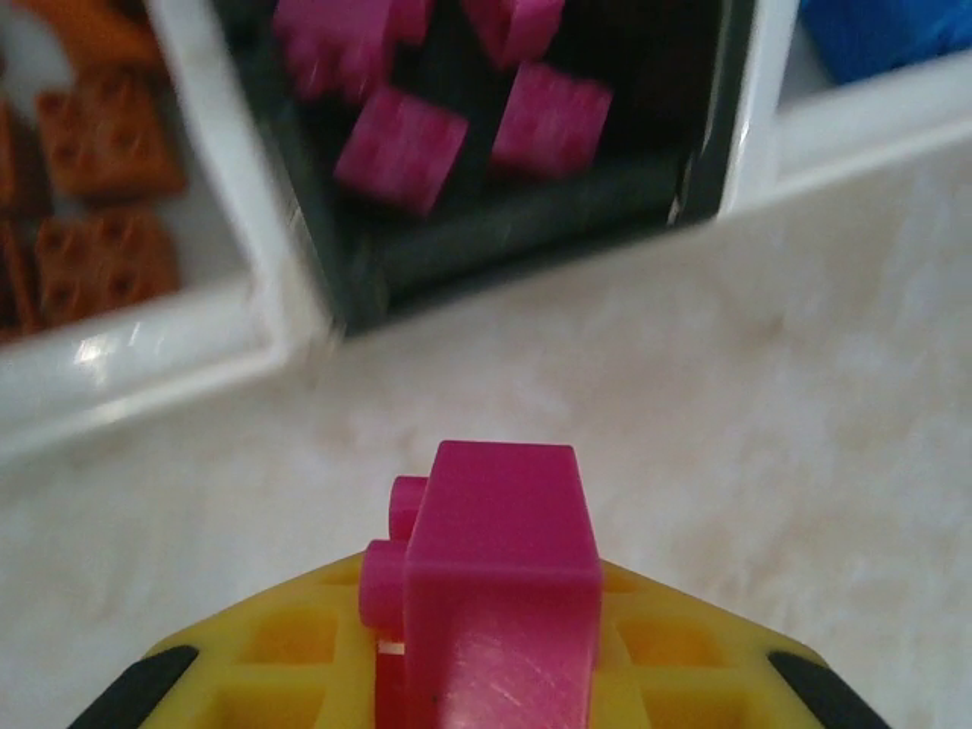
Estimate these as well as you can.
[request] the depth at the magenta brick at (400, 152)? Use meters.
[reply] 0.180 m
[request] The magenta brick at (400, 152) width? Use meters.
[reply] 0.031 m
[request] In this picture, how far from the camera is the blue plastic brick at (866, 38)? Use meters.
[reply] 0.200 m
